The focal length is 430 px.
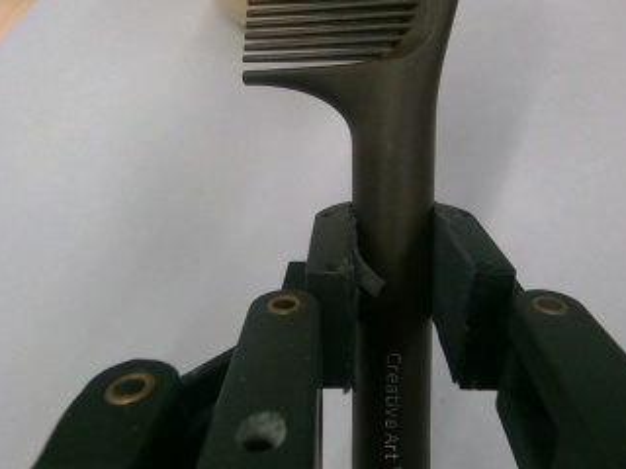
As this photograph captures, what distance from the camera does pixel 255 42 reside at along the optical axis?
0.087m

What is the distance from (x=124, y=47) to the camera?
0.837ft

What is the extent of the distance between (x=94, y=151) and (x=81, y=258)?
0.060m

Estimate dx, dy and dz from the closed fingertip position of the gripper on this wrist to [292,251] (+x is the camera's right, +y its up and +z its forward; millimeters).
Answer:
(-28, -5, 78)

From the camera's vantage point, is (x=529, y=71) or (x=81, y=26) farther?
(x=81, y=26)

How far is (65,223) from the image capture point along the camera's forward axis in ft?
0.703

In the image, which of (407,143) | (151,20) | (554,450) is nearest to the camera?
(554,450)

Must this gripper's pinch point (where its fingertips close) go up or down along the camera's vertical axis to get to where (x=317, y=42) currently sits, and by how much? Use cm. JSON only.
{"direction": "up", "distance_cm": 4.0}

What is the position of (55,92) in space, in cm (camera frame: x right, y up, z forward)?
(-14.4, 8.0, 25.0)

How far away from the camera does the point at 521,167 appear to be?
0.184 metres

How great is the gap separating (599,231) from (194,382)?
0.171m

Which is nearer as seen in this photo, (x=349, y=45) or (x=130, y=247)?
(x=349, y=45)

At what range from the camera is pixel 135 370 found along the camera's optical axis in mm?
65

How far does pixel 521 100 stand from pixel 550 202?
0.181ft

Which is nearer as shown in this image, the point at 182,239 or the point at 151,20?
the point at 182,239

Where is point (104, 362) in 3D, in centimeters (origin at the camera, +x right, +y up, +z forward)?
(-8.6, -5.3, 18.4)

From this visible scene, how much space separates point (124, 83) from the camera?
244 mm

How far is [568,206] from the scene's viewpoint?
6.84 inches

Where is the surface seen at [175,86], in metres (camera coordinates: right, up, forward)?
(-0.074, 0.080, 0.237)

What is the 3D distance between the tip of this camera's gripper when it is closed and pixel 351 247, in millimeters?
30

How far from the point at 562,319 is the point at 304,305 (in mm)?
42

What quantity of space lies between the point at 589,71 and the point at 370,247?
183mm

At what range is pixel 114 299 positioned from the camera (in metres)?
0.194

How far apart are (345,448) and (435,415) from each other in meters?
0.035

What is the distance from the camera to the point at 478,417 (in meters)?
0.151

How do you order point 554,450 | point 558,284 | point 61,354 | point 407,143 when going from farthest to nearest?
point 61,354, point 558,284, point 407,143, point 554,450

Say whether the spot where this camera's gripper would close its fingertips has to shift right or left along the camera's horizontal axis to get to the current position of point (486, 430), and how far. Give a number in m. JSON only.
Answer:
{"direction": "right", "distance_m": 0.044}
